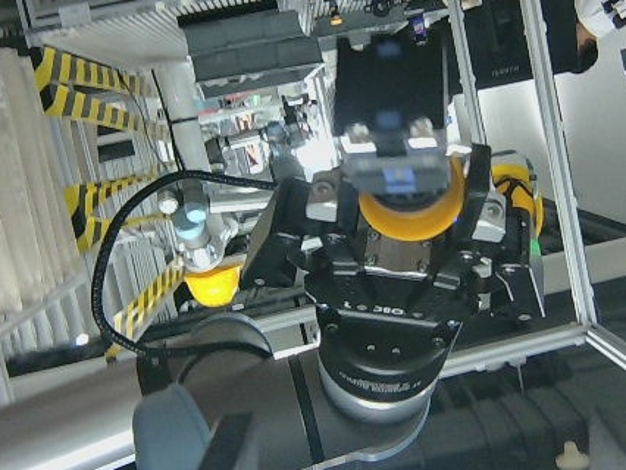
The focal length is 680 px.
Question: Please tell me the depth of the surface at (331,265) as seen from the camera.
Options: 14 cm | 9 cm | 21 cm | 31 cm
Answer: 31 cm

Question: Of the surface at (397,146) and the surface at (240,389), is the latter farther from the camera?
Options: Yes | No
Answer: Yes

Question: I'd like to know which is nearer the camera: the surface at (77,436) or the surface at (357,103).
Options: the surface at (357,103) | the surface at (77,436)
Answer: the surface at (357,103)

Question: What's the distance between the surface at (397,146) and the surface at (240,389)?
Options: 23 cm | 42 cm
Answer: 23 cm

